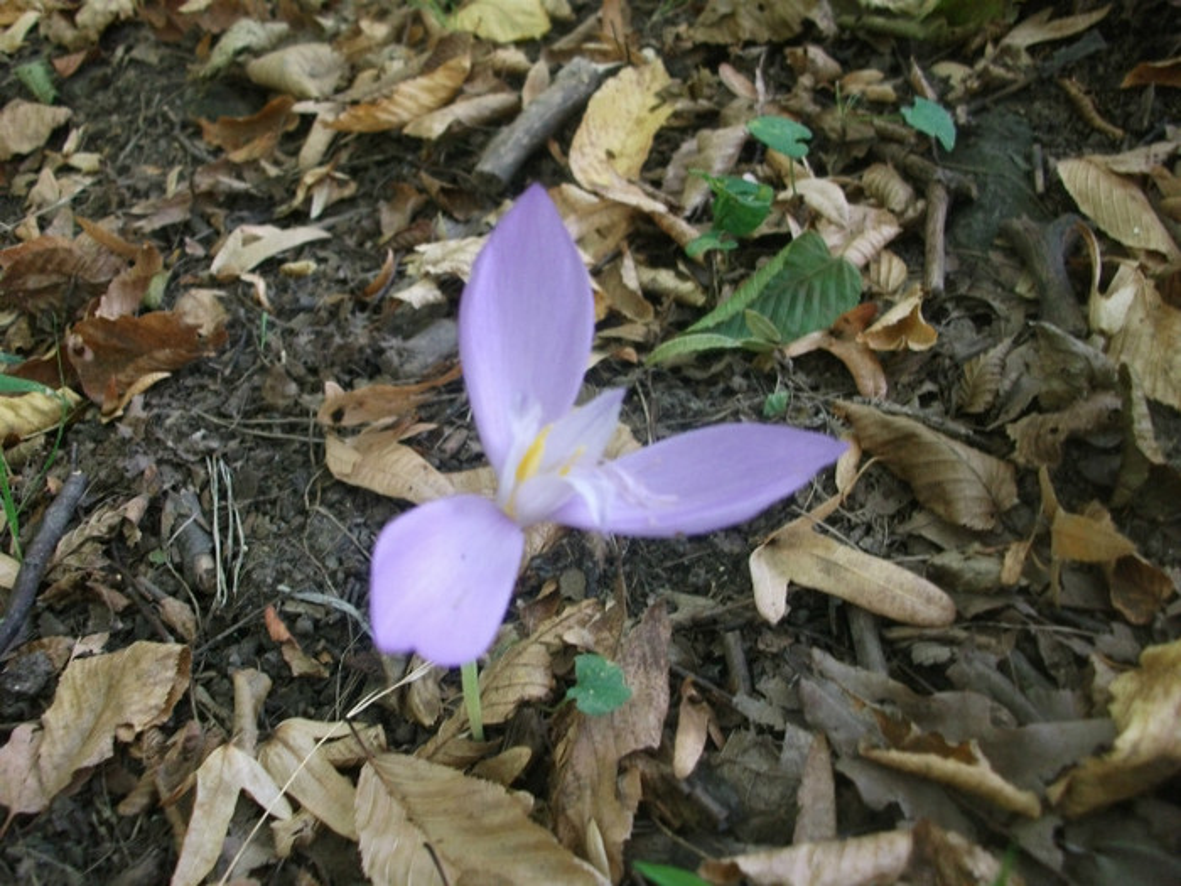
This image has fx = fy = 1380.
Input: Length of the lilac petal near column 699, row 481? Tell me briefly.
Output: 0.051 meters.
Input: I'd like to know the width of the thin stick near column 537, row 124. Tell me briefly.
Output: Just about 0.010 meters.
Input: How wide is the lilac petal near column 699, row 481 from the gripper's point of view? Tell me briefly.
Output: Around 0.017 meters, I'd say.
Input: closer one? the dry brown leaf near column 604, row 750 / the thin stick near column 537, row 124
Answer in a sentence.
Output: The dry brown leaf is closest.
